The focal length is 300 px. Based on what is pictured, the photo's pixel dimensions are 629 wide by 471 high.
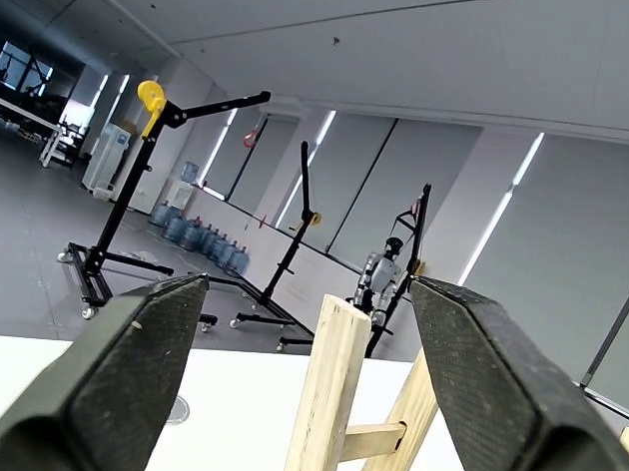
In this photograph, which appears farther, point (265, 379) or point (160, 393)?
point (265, 379)

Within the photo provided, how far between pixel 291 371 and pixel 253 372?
0.331 ft

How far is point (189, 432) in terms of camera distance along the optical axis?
1.104 feet

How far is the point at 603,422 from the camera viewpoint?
44mm

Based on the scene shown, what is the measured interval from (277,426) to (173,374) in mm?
421

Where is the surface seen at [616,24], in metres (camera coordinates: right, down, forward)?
(1.535, -1.073, 1.565)

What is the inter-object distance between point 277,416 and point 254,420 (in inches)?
1.87

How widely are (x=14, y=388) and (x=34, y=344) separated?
8.1cm

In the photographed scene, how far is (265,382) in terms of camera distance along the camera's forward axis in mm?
519

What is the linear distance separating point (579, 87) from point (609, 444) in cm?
273.4

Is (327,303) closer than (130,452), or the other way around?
(130,452)

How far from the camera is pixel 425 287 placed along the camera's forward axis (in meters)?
0.090

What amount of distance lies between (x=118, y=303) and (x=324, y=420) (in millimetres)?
116

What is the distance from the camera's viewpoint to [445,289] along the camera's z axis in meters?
0.080

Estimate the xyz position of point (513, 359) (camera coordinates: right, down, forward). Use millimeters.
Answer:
(37, 23, 55)

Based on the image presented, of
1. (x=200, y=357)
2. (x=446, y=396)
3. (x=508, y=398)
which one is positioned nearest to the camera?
(x=508, y=398)

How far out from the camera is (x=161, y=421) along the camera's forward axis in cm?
7.0

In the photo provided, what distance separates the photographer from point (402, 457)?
207mm

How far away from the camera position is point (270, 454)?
14.34 inches

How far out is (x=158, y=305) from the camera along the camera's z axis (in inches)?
2.77

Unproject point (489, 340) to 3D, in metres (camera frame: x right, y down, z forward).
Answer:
(0.035, 0.021, 0.059)

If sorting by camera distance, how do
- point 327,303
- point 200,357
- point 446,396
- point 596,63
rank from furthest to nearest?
point 596,63 > point 200,357 > point 327,303 > point 446,396

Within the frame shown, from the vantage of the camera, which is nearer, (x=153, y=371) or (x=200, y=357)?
(x=153, y=371)
